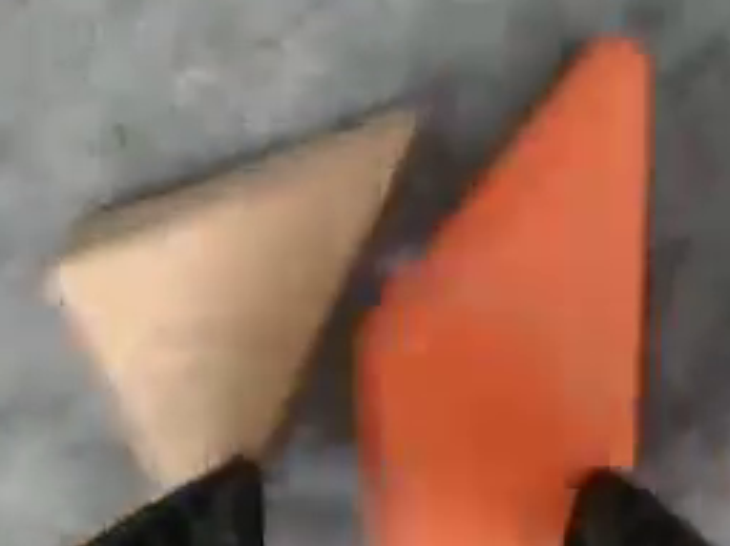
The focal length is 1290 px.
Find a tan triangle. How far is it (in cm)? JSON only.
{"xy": [221, 290], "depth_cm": 11.5}
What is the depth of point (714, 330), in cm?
12.2
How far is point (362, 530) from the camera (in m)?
0.133
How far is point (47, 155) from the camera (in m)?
0.117
